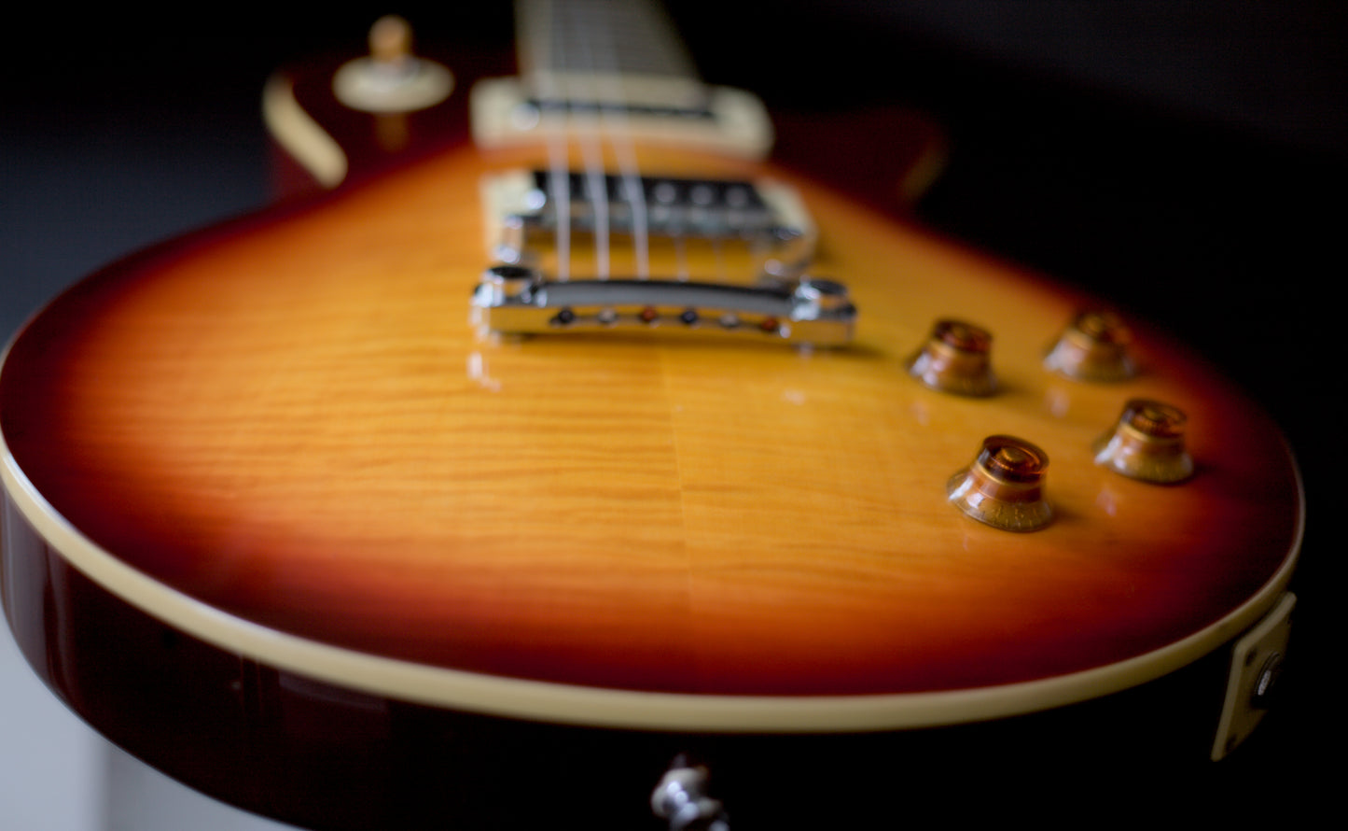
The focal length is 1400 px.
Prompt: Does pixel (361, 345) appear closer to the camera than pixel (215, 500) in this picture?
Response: No

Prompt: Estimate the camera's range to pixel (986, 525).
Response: 12.9 inches

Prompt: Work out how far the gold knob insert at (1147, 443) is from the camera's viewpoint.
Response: 13.9 inches

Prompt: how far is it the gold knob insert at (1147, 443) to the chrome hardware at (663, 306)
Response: 5.1 inches

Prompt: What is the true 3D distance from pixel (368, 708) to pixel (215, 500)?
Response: 2.5 inches

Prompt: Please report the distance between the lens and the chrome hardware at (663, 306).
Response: 15.0 inches

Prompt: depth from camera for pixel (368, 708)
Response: 11.0 inches

